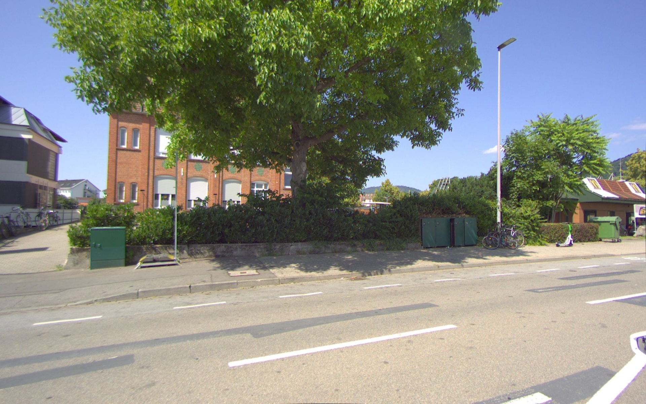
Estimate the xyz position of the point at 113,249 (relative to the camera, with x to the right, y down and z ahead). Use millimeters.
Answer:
(-5711, 1177, 8906)

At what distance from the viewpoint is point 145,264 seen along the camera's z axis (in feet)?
29.2

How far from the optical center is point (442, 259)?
10.9 m

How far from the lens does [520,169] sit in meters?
20.0

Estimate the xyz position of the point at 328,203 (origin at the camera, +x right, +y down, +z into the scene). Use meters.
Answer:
(0.12, -0.02, 12.66)

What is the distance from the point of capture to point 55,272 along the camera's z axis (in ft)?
28.2

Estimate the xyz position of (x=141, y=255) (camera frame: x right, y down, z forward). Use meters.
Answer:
(-5.33, 1.41, 9.58)

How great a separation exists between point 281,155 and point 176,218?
4.85 metres

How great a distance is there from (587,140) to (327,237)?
16.5 m

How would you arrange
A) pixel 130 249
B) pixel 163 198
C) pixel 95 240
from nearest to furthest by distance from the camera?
pixel 95 240 → pixel 130 249 → pixel 163 198

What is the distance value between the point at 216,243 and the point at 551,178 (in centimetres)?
1795

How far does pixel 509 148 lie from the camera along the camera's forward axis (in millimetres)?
18490

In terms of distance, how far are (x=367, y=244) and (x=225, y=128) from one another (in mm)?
6439

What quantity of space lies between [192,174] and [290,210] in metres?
19.9

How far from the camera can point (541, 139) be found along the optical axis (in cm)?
1817

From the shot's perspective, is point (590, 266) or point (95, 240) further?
point (590, 266)

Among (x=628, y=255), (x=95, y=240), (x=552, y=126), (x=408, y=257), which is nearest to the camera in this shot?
(x=95, y=240)

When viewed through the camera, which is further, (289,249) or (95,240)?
(289,249)

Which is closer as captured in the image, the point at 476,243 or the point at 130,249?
the point at 130,249

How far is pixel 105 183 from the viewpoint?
26.3m

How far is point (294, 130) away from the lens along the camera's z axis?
12568mm

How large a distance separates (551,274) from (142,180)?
28.4 m

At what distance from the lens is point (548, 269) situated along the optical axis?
936 centimetres
